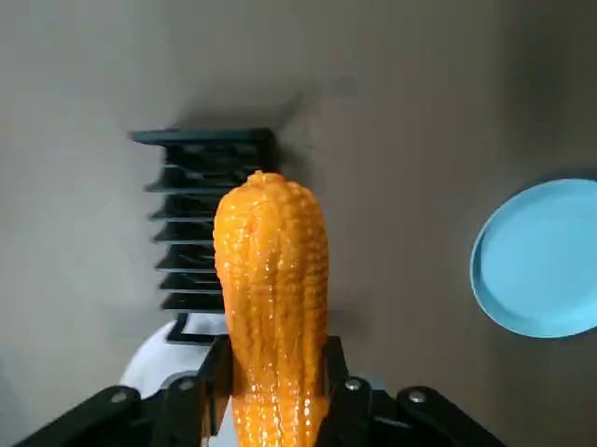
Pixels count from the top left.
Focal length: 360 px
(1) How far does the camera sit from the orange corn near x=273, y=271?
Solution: About 12.7cm.
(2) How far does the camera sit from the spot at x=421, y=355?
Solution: About 45.3cm.
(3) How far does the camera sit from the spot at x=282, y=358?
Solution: About 12.9cm.
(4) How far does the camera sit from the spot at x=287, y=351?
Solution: About 12.9cm.
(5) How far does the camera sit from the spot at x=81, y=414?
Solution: About 9.4cm.
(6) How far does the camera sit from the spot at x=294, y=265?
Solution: About 12.9cm.
